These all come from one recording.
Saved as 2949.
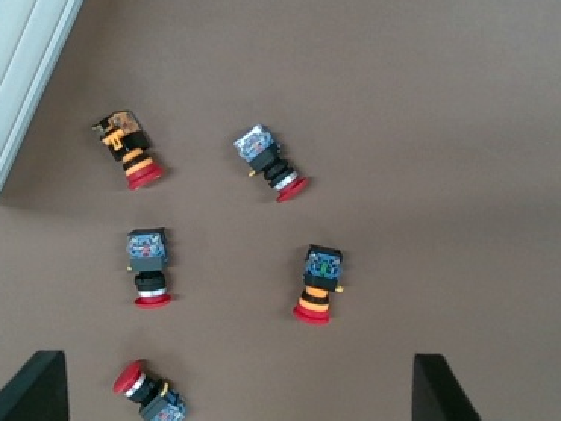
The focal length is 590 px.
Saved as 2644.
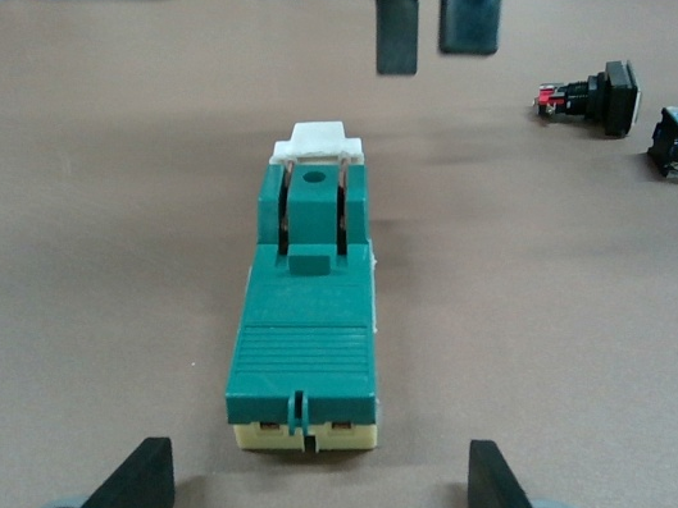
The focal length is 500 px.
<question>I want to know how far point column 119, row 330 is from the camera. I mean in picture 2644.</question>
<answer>Somewhere near 198 millimeters.</answer>
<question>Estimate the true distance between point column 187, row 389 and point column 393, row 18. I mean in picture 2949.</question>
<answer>451 millimeters or so.</answer>
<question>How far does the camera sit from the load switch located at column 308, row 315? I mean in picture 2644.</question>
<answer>160 millimeters.</answer>
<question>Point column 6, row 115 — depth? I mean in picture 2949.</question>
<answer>Close to 546 millimeters.</answer>
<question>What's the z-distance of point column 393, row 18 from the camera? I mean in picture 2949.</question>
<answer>Close to 578 millimeters.</answer>
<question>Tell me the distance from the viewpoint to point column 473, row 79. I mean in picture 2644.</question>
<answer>414 millimeters or so.</answer>
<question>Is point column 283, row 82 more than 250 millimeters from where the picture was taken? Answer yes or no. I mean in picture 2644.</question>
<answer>Yes</answer>
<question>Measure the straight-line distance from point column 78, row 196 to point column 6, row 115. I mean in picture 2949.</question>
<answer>That's roughly 110 millimeters.</answer>
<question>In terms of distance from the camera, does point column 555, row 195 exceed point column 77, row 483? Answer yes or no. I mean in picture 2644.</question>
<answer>Yes</answer>
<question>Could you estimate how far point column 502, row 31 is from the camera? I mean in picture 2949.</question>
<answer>Somewhere near 582 millimeters.</answer>
